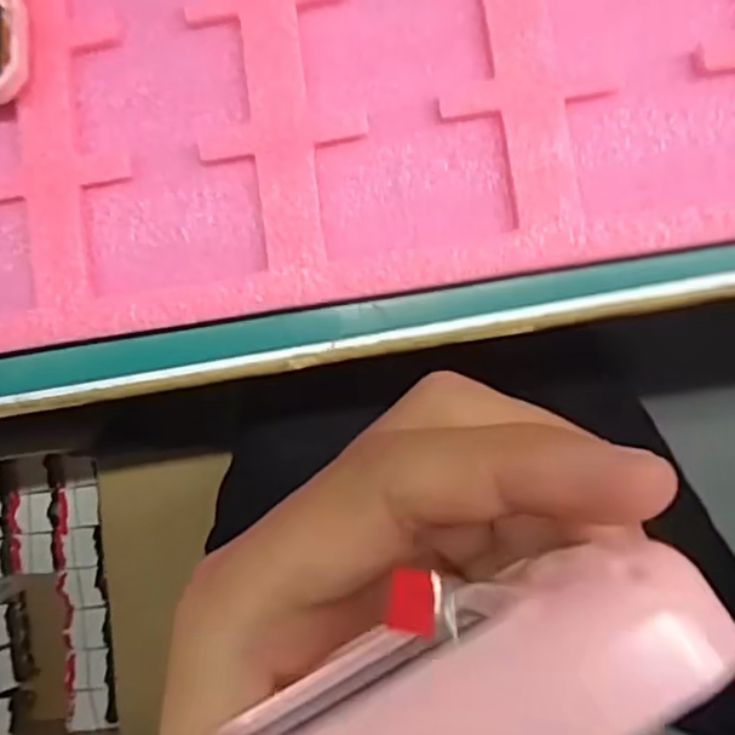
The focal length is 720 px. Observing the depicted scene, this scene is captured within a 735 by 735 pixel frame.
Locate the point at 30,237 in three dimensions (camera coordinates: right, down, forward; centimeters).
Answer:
(-12.5, -4.9, 25.5)

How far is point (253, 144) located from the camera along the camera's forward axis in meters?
0.248

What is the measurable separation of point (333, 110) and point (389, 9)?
1.66 inches

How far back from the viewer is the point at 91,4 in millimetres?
256

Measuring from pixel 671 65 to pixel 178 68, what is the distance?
0.173 metres

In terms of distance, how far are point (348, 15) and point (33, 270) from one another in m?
0.147

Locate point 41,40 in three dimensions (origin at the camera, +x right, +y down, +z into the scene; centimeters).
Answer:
(-12.2, -12.3, 25.2)

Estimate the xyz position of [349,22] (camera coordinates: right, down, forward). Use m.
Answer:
(-0.007, -0.125, 0.250)

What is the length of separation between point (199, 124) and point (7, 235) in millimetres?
83

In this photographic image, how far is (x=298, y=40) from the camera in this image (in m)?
0.250

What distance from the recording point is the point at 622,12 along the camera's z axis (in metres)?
0.248

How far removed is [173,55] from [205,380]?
0.399ft

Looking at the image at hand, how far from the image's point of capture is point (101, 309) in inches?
9.87

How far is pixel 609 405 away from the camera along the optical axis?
0.565 meters

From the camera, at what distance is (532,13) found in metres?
0.244

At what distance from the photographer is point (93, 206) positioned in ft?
0.834

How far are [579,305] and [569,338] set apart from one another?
1.089 ft

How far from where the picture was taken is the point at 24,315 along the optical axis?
0.253 meters
